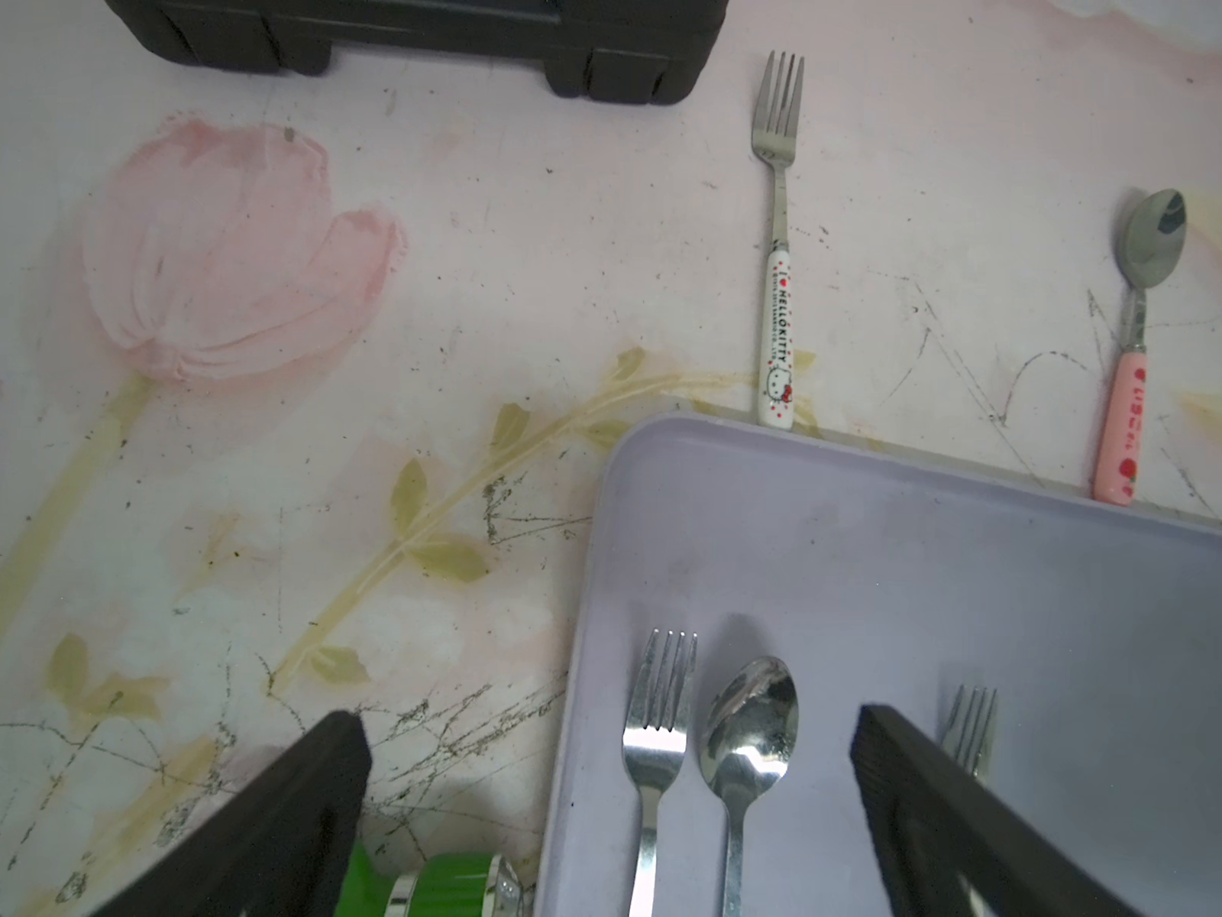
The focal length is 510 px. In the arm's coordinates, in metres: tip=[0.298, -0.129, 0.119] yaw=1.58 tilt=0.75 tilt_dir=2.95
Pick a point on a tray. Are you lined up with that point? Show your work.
Tray: at (1162, 641)
Spot straight below the gripper: (564, 670)
Error right in the image ≈ 0.282 m
Error up in the image ≈ 0.002 m
Image right, in the arm's axes = (cos(yaw), sin(yaw)) = (cos(1.58), sin(1.58)) = (-0.009, 1.000)
Image up, in the arm's axes = (-sin(yaw), cos(yaw)) = (-1.000, -0.009)
Move = error right × image right + error up × image up = 0.282 × (-0.009, 1.000) + 0.002 × (-1.000, -0.009) = (-0.005, 0.282) m
New position = tip + move = (0.298, -0.129) + (-0.005, 0.282) = (0.293, 0.153) m
Distance to move = √((-0.005)² + 0.282²) = 0.282 m
Lined up (within 0.02 m)? 0.282 ≥ 0.02, so no
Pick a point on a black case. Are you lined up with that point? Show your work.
Black case: at (616, 49)
Spot straight below the gripper: (564, 670)
Error right in the image ≈ 0.015 m
Error up in the image ≈ 0.230 m
Image right, in the arm's axes = (cos(yaw), sin(yaw)) = (cos(1.58), sin(1.58)) = (-0.009, 1.000)
Image up, in the arm's axes = (-sin(yaw), cos(yaw)) = (-1.000, -0.009)
Move = error right × image right + error up × image up = 0.015 × (-0.009, 1.000) + 0.230 × (-1.000, -0.009) = (-0.230, 0.013) m
New position = tip + move = (0.298, -0.129) + (-0.230, 0.013) = (0.068, -0.116) m
Distance to move = √((-0.230)² + 0.013²) = 0.230 m
Lined up (within 0.02 m)? 0.230 ≥ 0.02, so no
